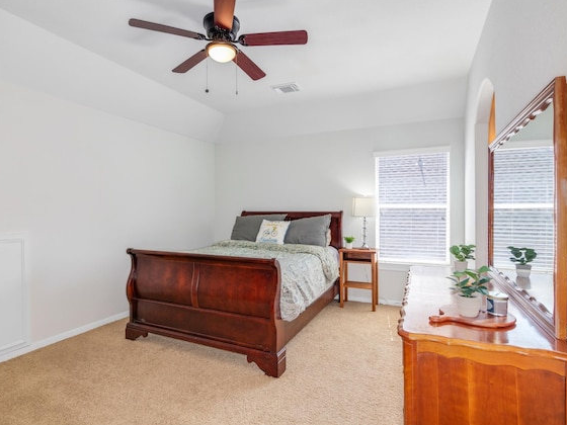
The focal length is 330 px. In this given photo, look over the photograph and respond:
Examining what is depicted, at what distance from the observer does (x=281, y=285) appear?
2.61 metres

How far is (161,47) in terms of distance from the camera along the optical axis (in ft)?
9.19

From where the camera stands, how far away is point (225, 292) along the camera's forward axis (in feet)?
8.74

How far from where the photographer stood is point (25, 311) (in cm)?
281

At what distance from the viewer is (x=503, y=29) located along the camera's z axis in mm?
1939

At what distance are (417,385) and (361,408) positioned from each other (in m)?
0.95

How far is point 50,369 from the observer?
2503 millimetres

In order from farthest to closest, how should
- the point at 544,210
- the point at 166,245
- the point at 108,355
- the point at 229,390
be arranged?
the point at 166,245 > the point at 108,355 > the point at 229,390 > the point at 544,210

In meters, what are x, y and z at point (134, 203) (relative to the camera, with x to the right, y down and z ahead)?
(-1.81, -0.10, 3.92)

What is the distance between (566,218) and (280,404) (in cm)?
183

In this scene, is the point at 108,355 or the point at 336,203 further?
the point at 336,203

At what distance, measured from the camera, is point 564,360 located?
1120 mm

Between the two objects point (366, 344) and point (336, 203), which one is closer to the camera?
point (366, 344)

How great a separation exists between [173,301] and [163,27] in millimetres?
2137

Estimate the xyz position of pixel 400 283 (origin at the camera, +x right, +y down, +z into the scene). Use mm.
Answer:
(1484, 910, 4263)

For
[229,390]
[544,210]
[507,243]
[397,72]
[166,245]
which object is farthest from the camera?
[166,245]

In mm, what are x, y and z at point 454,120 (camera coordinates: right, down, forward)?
(2052, -1105, 4052)

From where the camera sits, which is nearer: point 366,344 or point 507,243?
point 507,243

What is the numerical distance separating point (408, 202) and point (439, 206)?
362 millimetres

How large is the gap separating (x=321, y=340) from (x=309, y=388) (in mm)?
815

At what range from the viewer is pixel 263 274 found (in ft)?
8.36

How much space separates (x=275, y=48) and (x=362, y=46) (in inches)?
29.3

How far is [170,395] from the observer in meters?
2.20
